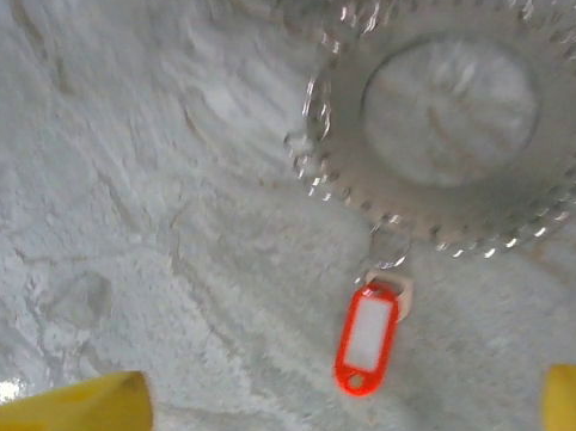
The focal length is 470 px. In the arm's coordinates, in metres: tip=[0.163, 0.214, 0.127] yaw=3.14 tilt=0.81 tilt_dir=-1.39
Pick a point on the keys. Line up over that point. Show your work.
Keys: pixel (367, 340)
Spot straight below the gripper: (398, 387)
Gap right in the picture ≈ -0.012 m
Gap up in the picture ≈ 0.020 m
Picture right, in the arm's axes = (cos(yaw), sin(yaw)) = (cos(3.14), sin(3.14)) = (-1.000, 0.002)
Picture up, in the arm's axes = (-sin(yaw), cos(yaw)) = (-0.002, -1.000)
Move = gap right · picture right + gap up · picture up = -0.012 · (-1.000, 0.002) + 0.020 · (-0.002, -1.000) = (0.012, -0.020) m
Goal = tip + move = (0.163, 0.214) + (0.012, -0.020) = (0.175, 0.194) m
Length of the move = √(0.012² + (-0.020)²) = 0.023 m
Lined up to begin with (within 0.02 m)? 0.023 ≥ 0.02, so no
